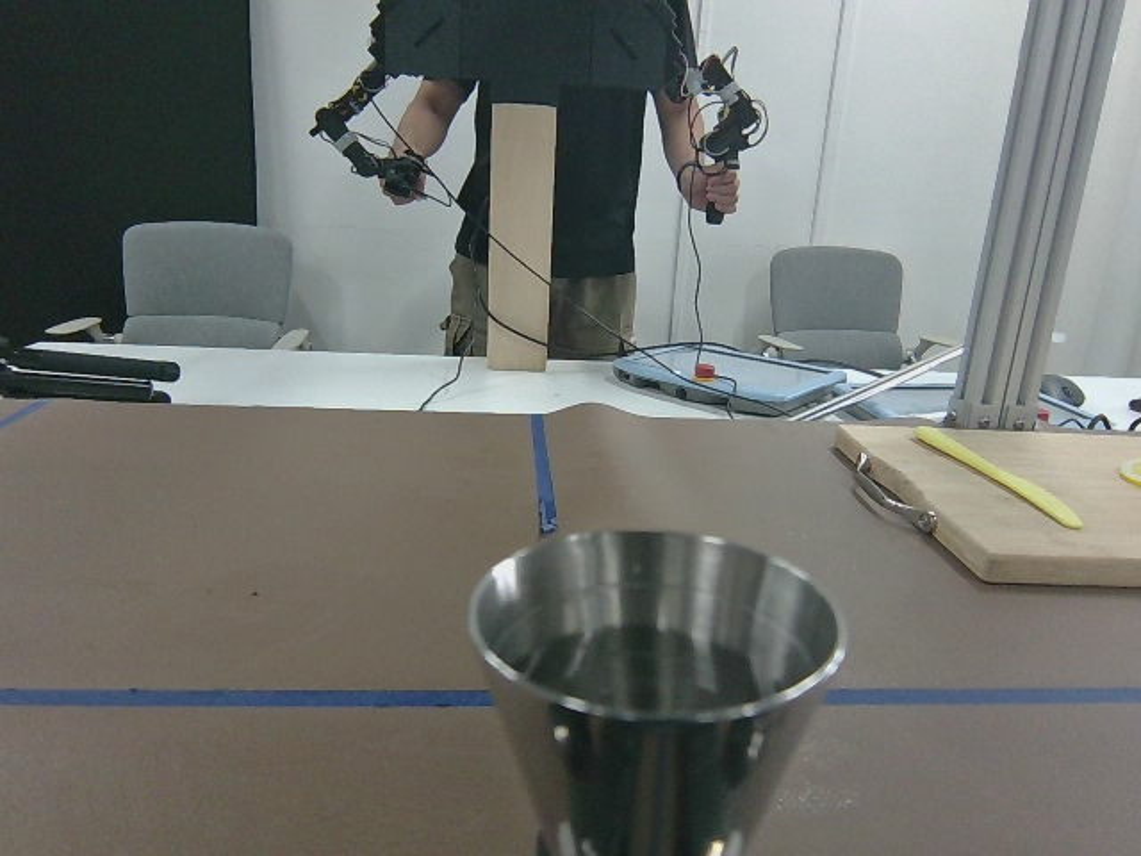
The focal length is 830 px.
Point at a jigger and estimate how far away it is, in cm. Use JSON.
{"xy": [656, 678], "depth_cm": 23.9}
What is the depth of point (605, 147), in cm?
152.0
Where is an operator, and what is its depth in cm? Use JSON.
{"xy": [598, 197], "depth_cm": 156.3}
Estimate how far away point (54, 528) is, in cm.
45.2
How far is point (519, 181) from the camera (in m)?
1.23
